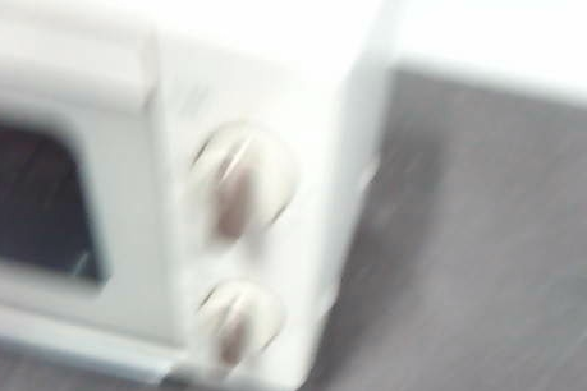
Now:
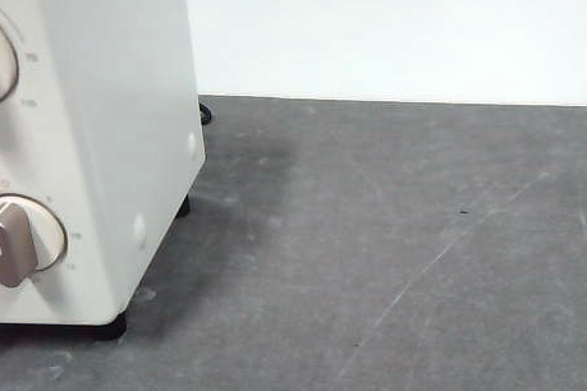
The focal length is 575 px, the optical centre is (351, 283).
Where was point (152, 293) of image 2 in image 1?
hidden
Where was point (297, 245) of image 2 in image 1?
[450, 290]
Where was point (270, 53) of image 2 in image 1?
[431, 27]
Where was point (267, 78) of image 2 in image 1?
[422, 52]
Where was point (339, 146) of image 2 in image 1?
[491, 155]
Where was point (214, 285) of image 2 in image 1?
[372, 329]
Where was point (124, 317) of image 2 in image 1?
hidden
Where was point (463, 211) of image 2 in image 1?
out of view
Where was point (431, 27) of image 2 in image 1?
out of view
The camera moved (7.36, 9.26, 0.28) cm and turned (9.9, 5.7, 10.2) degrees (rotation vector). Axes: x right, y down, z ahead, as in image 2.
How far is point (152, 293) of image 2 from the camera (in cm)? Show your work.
Same point in image 1: hidden, so can't triangulate
Depth by eye ≈ 35.0 cm
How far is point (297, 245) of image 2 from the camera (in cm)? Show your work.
Same point in image 1: (450, 290)
Lens distortion: small
Corrected for the turn = (450, 290) rotated by (-9.9, -5.7, -10.2) degrees = (402, 377)
Shift in y = 377 - 245 = 132 px
Pixels from centre = 377 - 283 = 94 px
Depth = (focal length × move down - pixels from centre × move ahead) / shift = (575 × 9.26 - 94 × 0.28) / 132 = (5324.5 - 26.32) / 132 = 5298.18 / 132 = 40.1 cm
